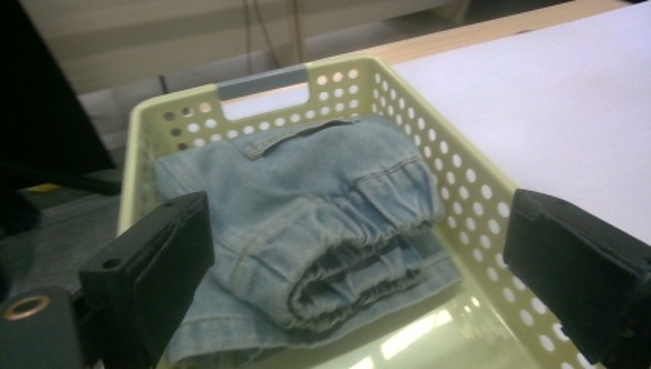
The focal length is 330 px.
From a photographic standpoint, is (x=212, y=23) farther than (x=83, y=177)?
Yes

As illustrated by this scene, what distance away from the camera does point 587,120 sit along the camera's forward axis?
1.144 feet

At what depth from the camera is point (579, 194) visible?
0.919 feet

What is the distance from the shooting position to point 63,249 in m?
1.028

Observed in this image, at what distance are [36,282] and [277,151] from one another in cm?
112.1

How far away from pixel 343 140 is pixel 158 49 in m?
1.258

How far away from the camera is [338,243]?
0.180 m

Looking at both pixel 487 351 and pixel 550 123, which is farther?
pixel 550 123

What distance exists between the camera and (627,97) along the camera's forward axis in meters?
0.373

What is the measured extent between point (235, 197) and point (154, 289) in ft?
0.518

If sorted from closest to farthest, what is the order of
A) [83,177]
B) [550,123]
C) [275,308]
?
[275,308] → [550,123] → [83,177]

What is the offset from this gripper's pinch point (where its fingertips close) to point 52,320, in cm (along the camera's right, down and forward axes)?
(-5.5, 1.6, -5.9)

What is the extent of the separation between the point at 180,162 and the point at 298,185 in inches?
3.24

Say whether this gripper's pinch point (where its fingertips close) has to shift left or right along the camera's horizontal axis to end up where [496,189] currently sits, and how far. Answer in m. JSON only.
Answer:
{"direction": "right", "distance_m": 0.087}

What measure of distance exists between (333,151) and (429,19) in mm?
2070

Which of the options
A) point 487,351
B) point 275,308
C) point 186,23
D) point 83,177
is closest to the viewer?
point 275,308

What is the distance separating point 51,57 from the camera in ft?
2.899

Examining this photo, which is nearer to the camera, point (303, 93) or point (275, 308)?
point (275, 308)

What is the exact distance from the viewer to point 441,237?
0.820 ft

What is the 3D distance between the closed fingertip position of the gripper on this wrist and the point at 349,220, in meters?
0.087

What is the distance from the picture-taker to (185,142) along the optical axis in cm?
28.9

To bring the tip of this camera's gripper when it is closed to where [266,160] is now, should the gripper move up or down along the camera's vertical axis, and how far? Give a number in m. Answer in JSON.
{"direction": "up", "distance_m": 0.023}

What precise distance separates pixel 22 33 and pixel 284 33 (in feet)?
2.861

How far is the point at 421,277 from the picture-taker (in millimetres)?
209

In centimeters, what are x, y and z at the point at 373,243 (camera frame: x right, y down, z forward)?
(3.0, 3.7, 20.2)

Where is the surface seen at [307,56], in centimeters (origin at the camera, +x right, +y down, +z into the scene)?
(-8.5, -64.9, 169.2)

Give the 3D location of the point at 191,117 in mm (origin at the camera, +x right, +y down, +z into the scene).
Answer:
(-112, -55, 279)
